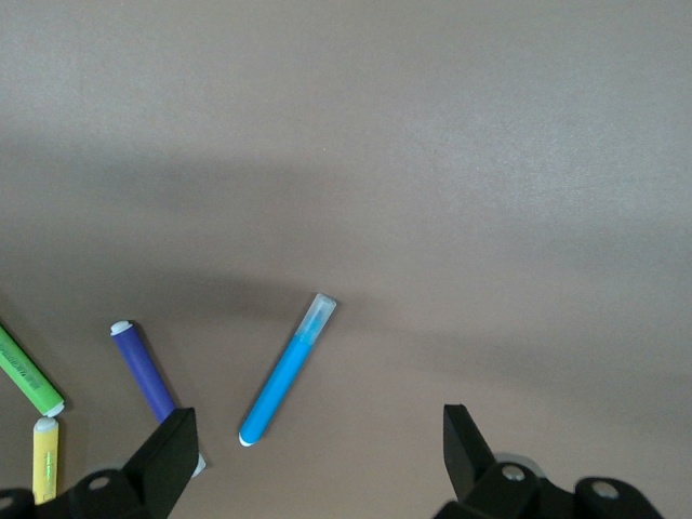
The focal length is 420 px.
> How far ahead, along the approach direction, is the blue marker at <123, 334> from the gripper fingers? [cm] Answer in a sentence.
The forward offset of the blue marker at <123, 334> from the gripper's fingertips along the gripper's axis is 13.6 centimeters.
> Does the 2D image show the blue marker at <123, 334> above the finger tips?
Yes.
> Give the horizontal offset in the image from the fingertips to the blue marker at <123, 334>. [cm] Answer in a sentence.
The side-to-side move that centers the gripper on the blue marker at <123, 334> is 14.9 centimeters to the left.
